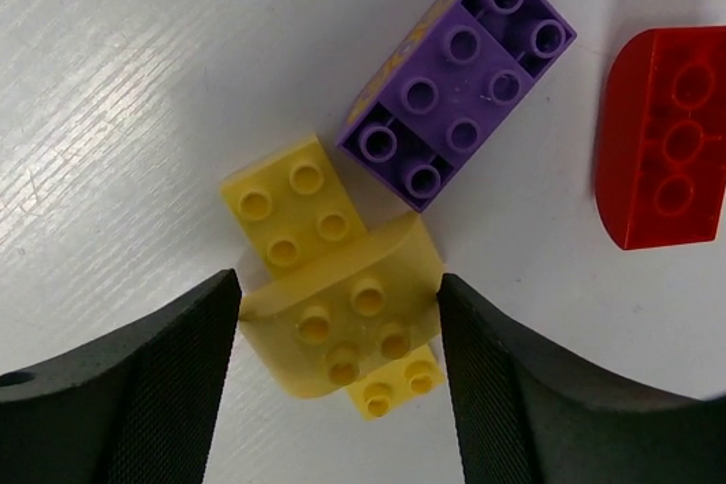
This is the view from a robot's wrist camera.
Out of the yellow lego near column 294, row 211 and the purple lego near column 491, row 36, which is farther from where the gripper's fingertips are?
the purple lego

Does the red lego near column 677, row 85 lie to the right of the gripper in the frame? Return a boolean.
true

